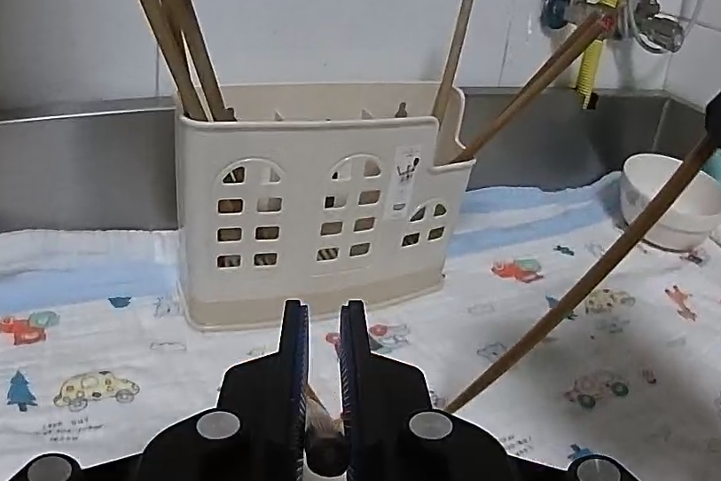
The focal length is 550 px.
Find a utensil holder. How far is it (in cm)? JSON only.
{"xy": [321, 200], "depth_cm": 31.9}
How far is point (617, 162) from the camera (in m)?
0.641
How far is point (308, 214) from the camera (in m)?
0.321
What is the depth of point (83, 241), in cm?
37.0
